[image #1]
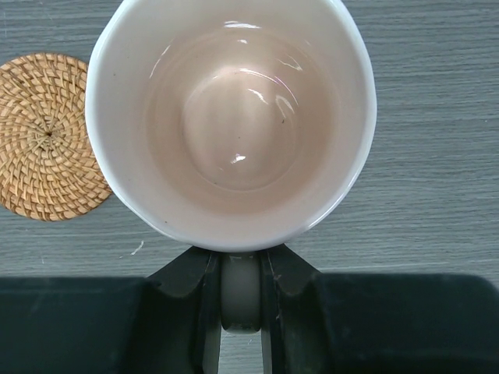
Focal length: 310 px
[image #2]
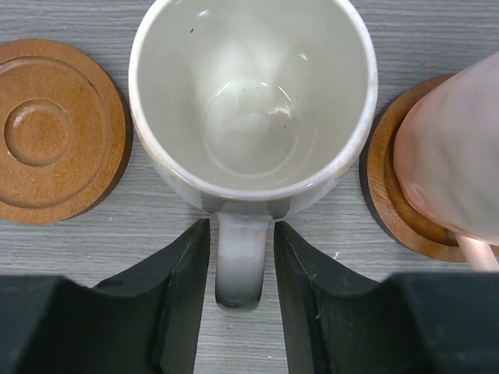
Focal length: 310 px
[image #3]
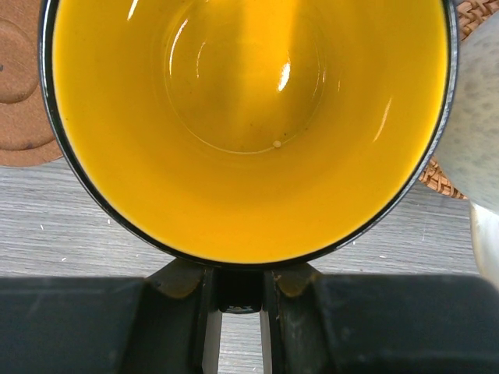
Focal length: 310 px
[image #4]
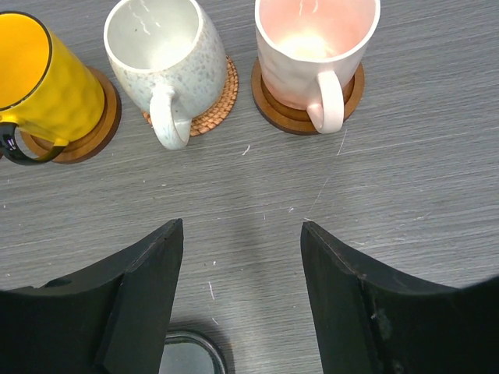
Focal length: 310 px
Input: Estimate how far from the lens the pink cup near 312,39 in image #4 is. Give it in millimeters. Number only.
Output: 259
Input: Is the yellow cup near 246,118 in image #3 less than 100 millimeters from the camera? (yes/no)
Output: no
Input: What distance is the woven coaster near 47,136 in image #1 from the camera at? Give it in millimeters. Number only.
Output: 195
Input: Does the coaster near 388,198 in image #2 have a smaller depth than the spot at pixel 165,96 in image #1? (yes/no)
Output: no
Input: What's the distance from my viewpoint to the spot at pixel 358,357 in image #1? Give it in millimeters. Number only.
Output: 29
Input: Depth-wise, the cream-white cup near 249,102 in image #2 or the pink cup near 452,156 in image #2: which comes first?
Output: pink cup
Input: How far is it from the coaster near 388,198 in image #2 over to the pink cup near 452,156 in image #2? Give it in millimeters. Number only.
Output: 61
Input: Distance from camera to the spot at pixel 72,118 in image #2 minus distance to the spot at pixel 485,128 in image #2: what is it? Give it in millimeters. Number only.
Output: 81
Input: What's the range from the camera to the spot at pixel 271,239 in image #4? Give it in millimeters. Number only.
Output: 282
